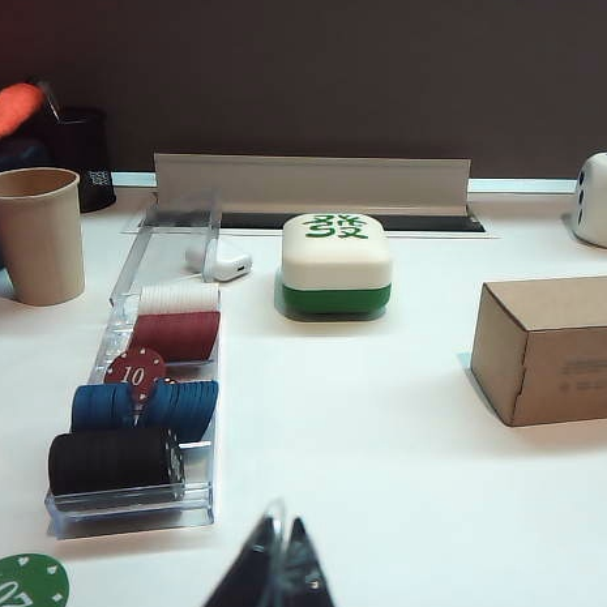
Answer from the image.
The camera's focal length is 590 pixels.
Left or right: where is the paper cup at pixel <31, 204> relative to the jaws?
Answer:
left
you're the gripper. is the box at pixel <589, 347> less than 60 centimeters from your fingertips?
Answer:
yep
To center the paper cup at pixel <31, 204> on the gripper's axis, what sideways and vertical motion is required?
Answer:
21.8 centimeters left, then 6.8 centimeters down
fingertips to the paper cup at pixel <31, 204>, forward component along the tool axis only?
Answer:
35.0 centimeters
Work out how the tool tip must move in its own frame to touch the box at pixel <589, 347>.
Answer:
15.3 centimeters right, then 10.9 centimeters down, then 22.6 centimeters forward
